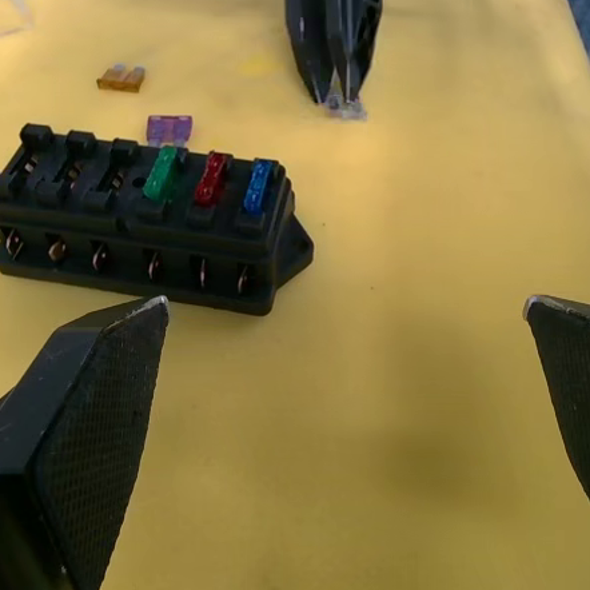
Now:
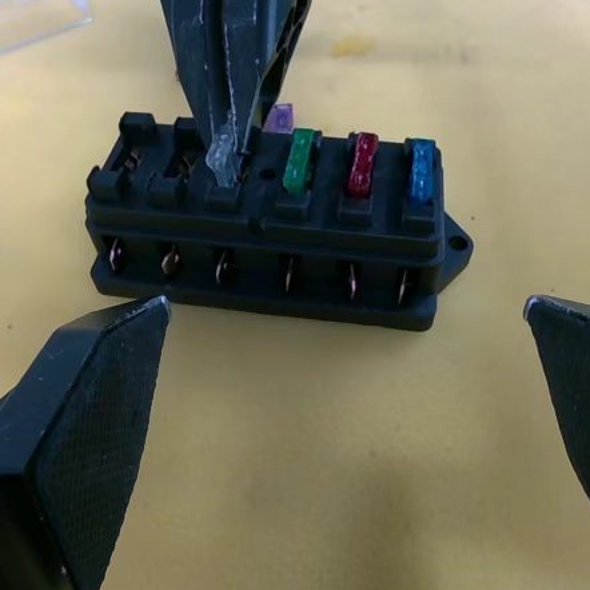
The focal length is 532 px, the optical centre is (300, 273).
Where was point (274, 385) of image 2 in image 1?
hidden
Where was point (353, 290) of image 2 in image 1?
[202, 280]
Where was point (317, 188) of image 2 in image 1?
[176, 196]
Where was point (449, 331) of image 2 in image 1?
[287, 316]
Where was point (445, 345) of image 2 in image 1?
[277, 328]
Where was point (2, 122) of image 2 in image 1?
out of view
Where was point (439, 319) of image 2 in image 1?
[278, 306]
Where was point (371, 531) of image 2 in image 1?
[184, 466]
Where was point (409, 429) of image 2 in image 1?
[231, 391]
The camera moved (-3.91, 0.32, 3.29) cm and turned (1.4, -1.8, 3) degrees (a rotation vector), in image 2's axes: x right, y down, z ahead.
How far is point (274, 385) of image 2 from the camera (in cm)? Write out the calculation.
In image 1: hidden, so can't triangulate
Estimated depth ≈ 13.4 cm
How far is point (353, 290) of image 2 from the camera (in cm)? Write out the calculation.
In image 1: (202, 280)
Lens distortion: small
Corrected for the turn = (202, 280) rotated by (-1.4, 1.8, -3) degrees = (220, 298)
Parallax in x = 220 - 353 = -133 px
Pixels from centre = 220 - 300 = -80 px
Depth = (focal length × move right - pixels from centre × move ahead) / parallax = (532 × (-3.91) - (-80) × 3.29) / (-133) = (-2080.12 - (-263.2)) / (-133) = -1816.92 / (-133) = 13.7 cm
